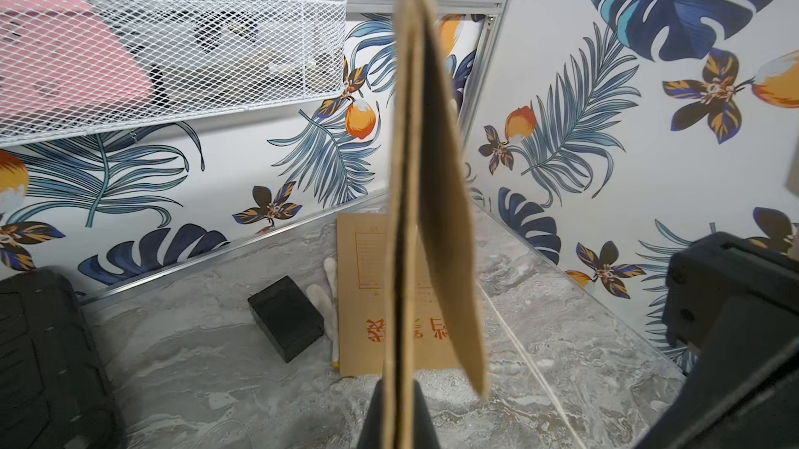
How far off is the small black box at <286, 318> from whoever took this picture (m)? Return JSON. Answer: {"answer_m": 0.459}
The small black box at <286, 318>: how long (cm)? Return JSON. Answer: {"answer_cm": 10.8}
